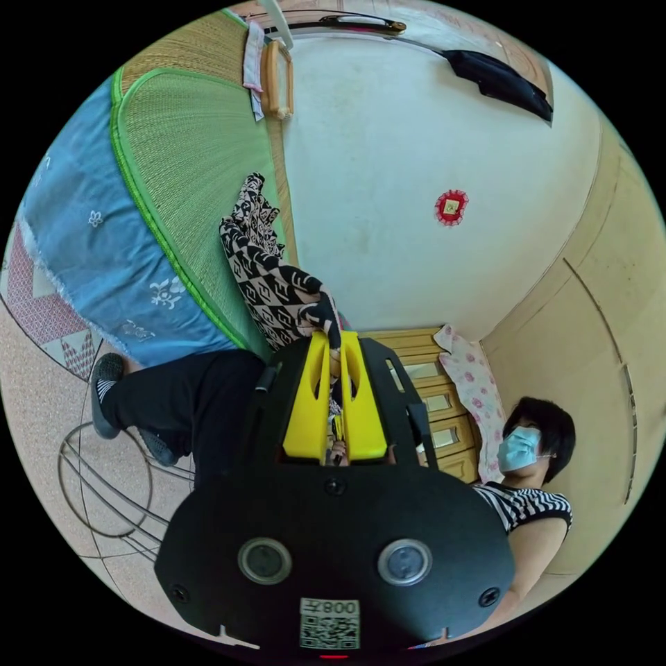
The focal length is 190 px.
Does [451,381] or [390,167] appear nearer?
[390,167]

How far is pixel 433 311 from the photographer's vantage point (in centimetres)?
236.2

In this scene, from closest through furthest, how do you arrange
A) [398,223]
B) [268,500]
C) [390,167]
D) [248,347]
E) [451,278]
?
[268,500]
[248,347]
[390,167]
[398,223]
[451,278]

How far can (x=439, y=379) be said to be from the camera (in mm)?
2245

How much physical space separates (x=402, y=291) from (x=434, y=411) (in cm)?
147.1

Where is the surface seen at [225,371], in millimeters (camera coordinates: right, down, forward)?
(-255, 77, 400)

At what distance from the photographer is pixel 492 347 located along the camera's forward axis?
2871 millimetres

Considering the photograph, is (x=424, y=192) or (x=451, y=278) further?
(x=451, y=278)

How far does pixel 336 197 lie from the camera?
117.1 centimetres

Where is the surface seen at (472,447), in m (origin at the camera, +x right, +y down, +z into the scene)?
(1.642, 1.314, 1.769)

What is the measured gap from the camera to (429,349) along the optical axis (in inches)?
96.31

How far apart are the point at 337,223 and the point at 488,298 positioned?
7.421ft

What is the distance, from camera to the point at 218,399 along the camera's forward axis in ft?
1.145

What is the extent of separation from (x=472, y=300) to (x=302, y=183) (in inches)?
94.68

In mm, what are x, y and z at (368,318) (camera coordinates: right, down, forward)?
(395, -254, 2420)

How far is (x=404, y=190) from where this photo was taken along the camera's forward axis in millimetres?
1122

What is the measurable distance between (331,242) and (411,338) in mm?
1691

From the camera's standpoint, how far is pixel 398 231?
1425 mm

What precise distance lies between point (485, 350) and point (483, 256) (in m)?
2.211

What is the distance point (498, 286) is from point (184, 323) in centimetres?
299.9

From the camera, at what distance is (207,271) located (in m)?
0.329

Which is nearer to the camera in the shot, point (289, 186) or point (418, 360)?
point (289, 186)

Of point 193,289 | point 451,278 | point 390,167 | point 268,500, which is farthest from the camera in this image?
point 451,278
